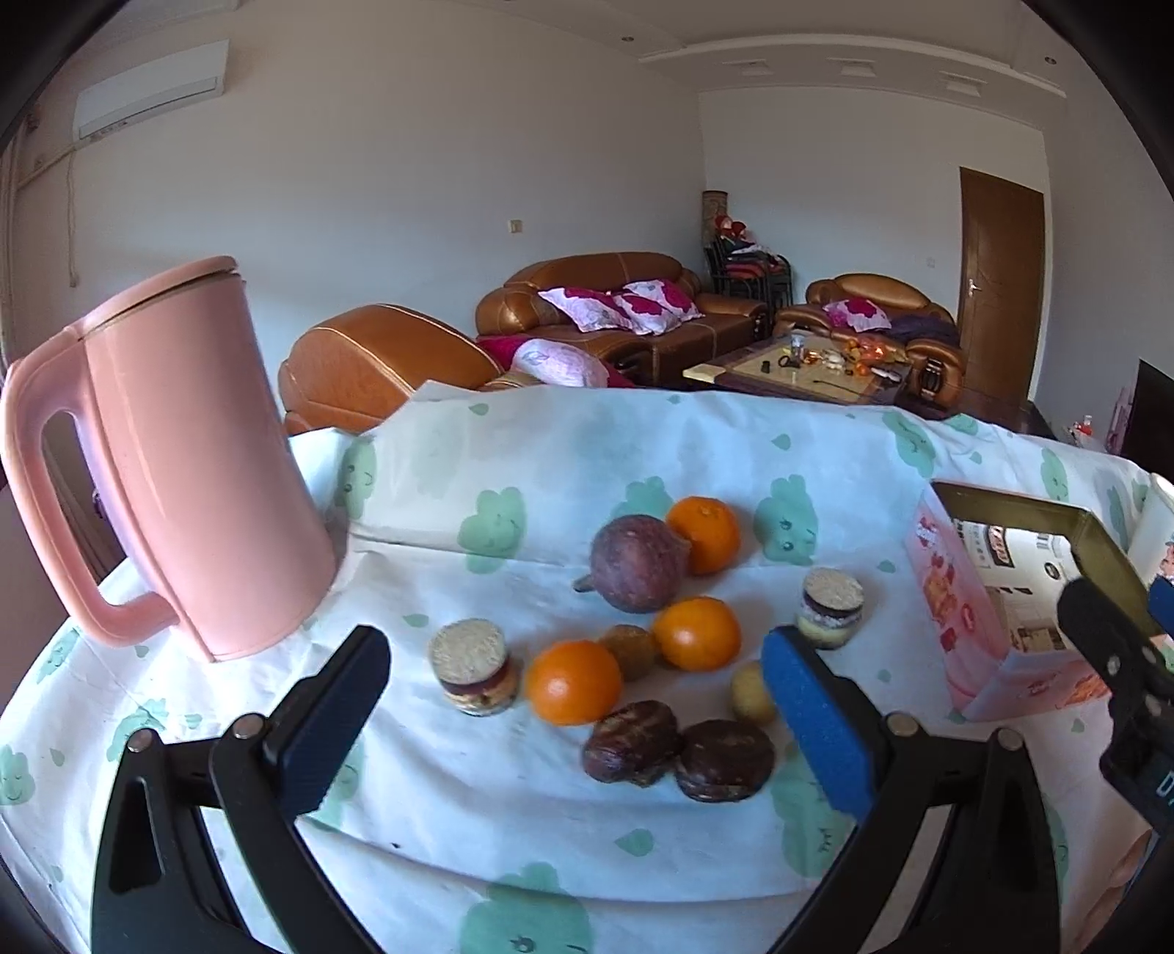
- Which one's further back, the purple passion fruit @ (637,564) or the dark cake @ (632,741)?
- The purple passion fruit
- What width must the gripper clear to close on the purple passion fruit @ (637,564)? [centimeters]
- Approx. 4.9 centimeters
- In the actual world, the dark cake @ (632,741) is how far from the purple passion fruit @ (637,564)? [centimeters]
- Approx. 8.9 centimeters
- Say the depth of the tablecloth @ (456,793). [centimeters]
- Approx. 14.5 centimeters
